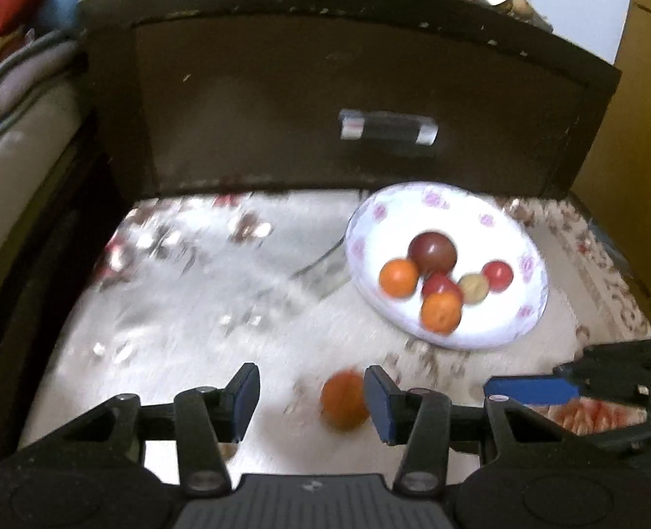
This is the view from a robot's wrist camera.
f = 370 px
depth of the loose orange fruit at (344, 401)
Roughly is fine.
approximately 0.21 m
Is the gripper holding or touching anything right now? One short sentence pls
The gripper doesn't appear to be holding anything; its jaws are open, with a round orange item just beyond them.
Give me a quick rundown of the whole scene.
A white plate with pink flowers holds several small round fruit-like items in orange, red, brown and tan, on a surface with a shiny, patterned covering. Another orange round item lies off the plate near the black gripper jaws. Behind it all is a dark brown panel with a handle.
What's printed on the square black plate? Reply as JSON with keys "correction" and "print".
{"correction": "the plate is round and white, not square and black", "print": "pink flowers"}
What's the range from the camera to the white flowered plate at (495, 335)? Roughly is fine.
approximately 0.25 m
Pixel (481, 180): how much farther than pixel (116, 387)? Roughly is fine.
approximately 0.17 m
